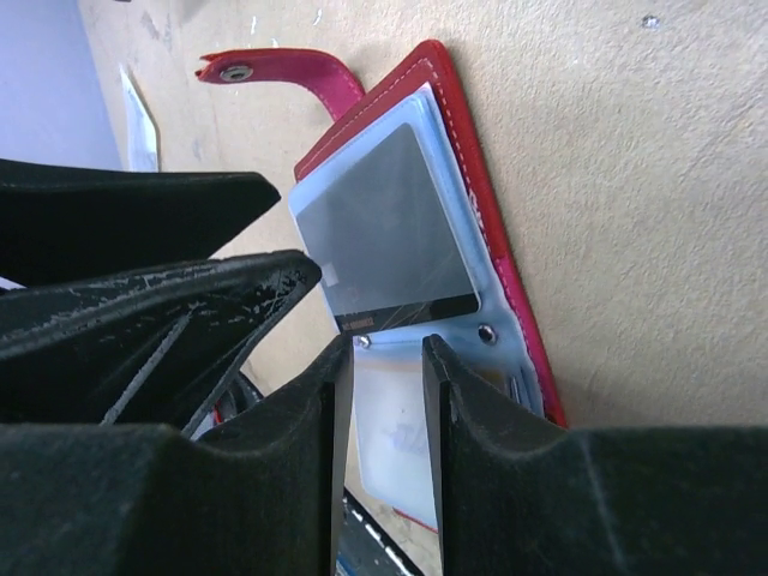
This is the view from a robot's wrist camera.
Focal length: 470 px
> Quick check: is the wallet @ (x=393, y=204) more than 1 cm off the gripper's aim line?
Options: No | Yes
Yes
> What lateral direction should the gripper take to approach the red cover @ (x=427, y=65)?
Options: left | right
right
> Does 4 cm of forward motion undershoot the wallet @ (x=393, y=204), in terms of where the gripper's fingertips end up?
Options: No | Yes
No
